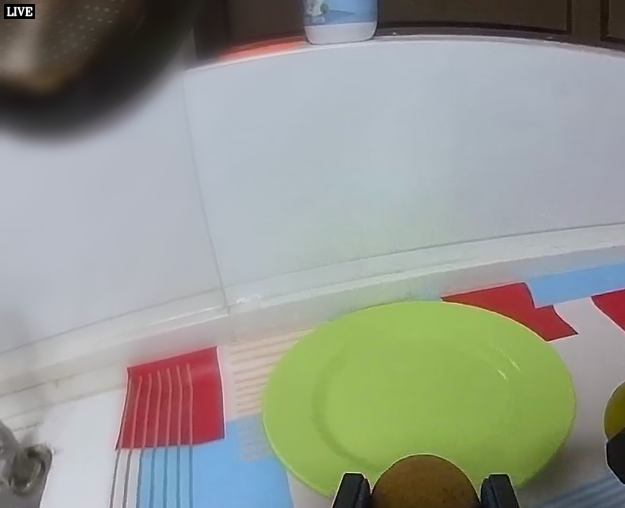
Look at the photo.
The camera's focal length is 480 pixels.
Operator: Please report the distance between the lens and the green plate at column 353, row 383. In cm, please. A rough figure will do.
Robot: 34
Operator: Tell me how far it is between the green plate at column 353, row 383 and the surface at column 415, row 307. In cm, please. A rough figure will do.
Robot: 10
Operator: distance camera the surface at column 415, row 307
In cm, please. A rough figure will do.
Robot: 40
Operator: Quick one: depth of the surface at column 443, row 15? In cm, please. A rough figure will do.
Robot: 40
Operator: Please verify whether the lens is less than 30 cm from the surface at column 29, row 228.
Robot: no
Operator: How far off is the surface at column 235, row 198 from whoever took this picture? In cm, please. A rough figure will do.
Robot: 38
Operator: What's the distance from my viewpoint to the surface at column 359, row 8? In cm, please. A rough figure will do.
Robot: 34
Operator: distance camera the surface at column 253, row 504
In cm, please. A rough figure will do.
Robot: 26
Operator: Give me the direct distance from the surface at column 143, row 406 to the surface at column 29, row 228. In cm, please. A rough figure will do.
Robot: 18
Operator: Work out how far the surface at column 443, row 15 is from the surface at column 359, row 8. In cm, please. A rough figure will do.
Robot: 11
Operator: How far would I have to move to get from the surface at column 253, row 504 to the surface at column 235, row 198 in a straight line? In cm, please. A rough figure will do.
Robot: 23
